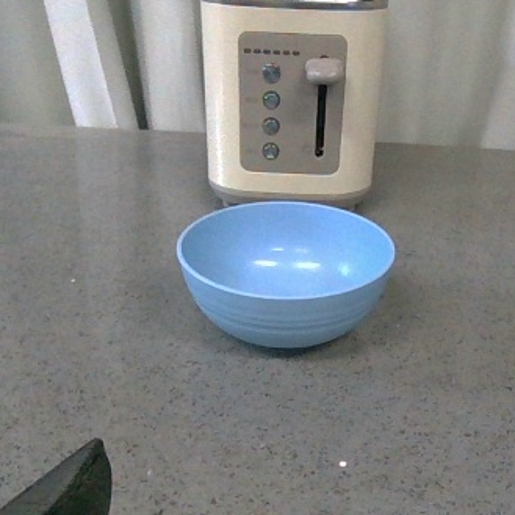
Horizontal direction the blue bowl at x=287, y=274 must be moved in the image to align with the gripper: right.
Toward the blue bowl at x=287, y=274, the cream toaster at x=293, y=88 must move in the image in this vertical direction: down.
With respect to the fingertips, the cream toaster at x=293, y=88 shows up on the left side of the frame.
